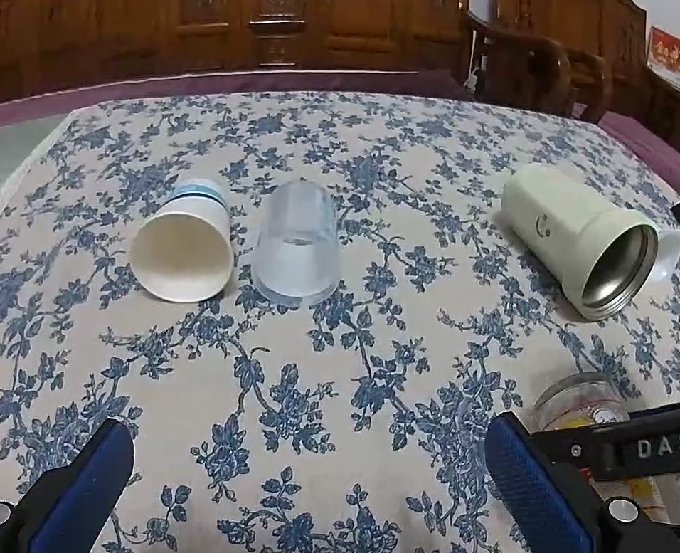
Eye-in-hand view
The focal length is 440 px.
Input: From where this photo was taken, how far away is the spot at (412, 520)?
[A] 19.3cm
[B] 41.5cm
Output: [A] 19.3cm
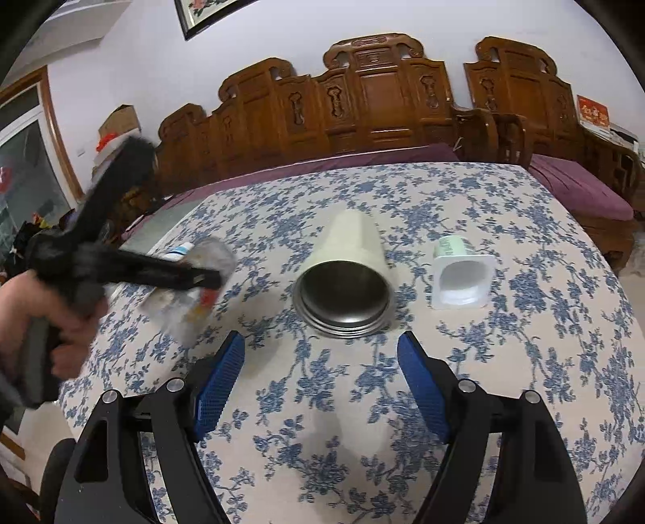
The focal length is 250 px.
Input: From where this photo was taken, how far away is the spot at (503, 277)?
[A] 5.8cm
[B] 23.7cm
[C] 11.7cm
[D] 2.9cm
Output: [B] 23.7cm
